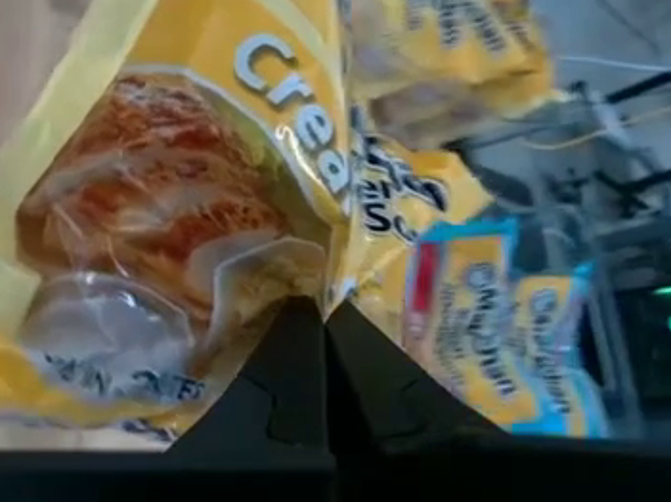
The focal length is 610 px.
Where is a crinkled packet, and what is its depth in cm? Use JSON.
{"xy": [163, 207], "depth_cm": 10.1}
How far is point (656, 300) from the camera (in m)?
2.556
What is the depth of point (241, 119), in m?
0.097
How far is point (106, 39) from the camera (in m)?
0.105
